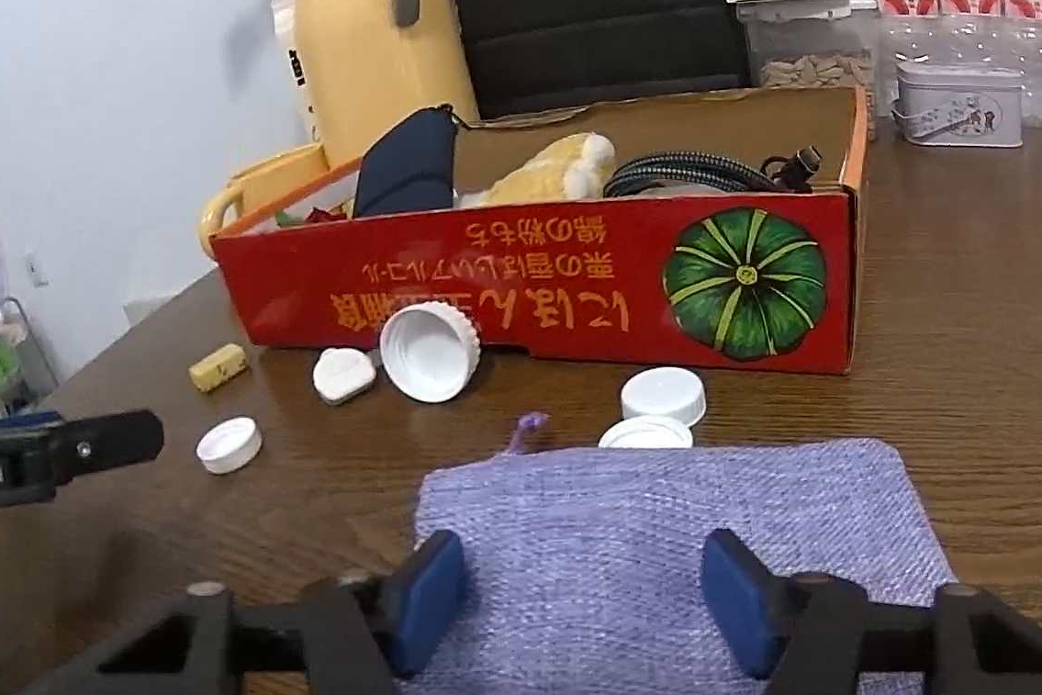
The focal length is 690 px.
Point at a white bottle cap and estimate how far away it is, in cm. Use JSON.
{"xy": [427, 342], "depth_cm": 27.9}
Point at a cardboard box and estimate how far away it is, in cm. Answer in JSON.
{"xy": [687, 281], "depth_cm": 24.2}
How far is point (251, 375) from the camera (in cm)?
34.5
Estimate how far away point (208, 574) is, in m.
0.212
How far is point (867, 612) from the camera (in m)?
0.084
